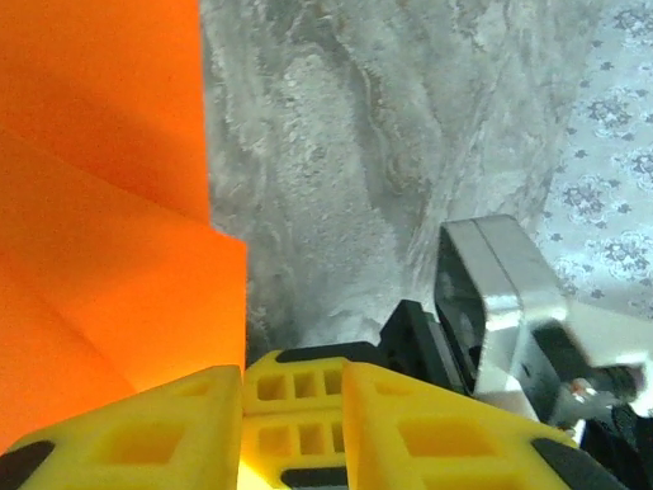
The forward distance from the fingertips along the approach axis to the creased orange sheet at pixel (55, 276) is 0.027 metres.
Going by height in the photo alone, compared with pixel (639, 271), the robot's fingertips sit lower.
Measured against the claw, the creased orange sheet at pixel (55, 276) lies left.
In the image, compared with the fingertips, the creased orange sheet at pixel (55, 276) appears higher.
